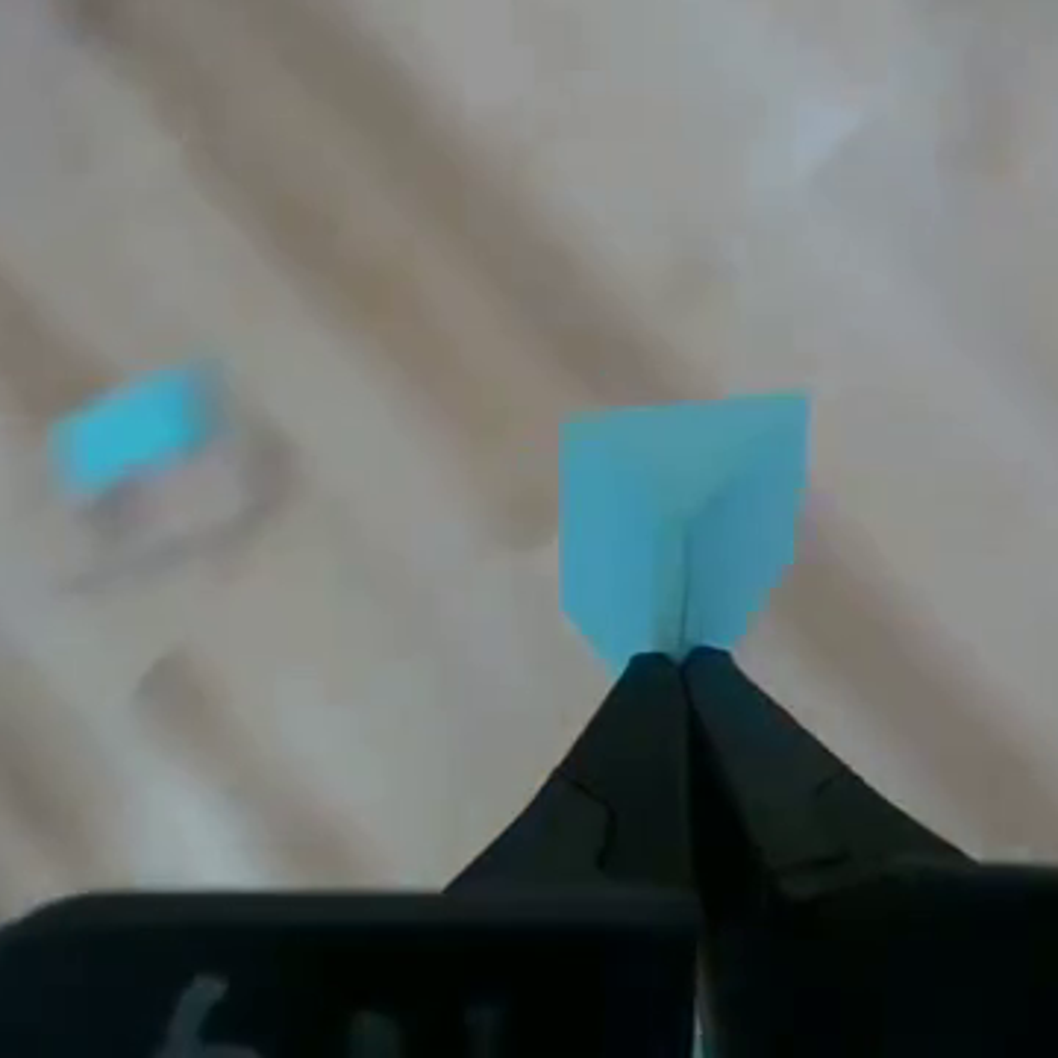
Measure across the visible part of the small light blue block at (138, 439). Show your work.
Real span ≈ 3.3 cm
Edge pixels: (116, 387), (151, 468)
Span in pixels = √((151 − 116)² + (468 − 387)²) = 88 px
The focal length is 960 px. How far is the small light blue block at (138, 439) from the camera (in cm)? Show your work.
Distance from the camera = focal length × real span / span in pixels = 960 × 3.3 / 88 = 36.0 cm
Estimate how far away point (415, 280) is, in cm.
33.8
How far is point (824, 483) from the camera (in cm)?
31.2
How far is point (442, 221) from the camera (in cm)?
33.3
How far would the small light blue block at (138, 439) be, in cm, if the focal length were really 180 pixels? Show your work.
Distance from the camera = focal length × real span / span in pixels = 180 × 3.3 / 88 = 6.8 cm
